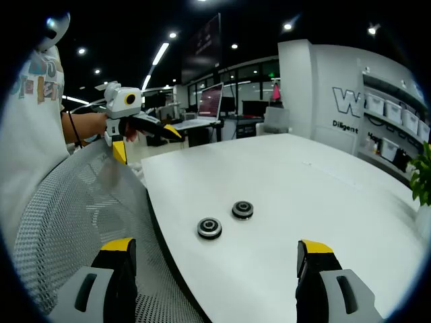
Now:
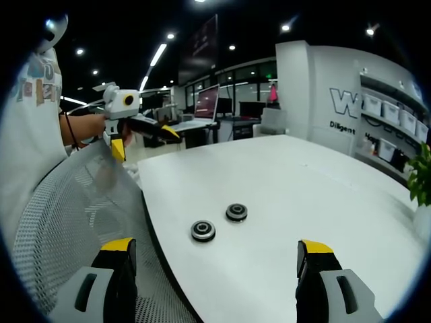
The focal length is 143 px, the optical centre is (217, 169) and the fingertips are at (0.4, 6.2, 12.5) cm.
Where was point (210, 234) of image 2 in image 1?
[217, 232]
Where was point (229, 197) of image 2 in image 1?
[234, 194]
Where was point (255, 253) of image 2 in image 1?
[261, 251]
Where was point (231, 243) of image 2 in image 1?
[237, 242]
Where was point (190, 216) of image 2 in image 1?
[196, 213]
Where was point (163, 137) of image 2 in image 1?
[166, 137]
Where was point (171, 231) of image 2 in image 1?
[177, 228]
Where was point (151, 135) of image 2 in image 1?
[153, 134]
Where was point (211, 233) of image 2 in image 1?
[218, 230]
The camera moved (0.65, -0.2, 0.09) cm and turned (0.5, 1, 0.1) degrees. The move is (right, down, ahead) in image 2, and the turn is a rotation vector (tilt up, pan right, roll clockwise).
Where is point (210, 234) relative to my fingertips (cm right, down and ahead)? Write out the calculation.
In image 1: (217, 232)
Lens distortion: small
Corrected for the turn = (217, 232) rotated by (-0.5, -1, -0.1) degrees = (215, 234)
Shift in x = 215 - 210 = 5 px, too small to triangulate
Estimated depth ~ 21.9 cm
Right of the camera ~ -1.1 cm
Down from the camera ~ 10.8 cm
From the fingertips = (right, down, depth) - fingertips = (-1.1, 10.8, 21.9) - (0.4, 6.2, 12.5) = (-1.5, 4.6, 9.4) cm
Between the fingers? no
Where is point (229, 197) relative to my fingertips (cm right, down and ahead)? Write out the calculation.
In image 1: (234, 194)
Lens distortion: small
Corrected for the turn = (234, 194) rotated by (-0.5, -1, -0.1) degrees = (232, 195)
Shift in x = 232 - 229 = 3 px, too small to triangulate
Estimated depth ~ 34.1 cm
Right of the camera ~ 3.1 cm
Down from the camera ~ 6.7 cm
From the fingertips = (right, down, depth) - fingertips = (3.1, 6.7, 34.1) - (0.4, 6.2, 12.5) = (2.7, 0.5, 21.6) cm
Between the fingers? no
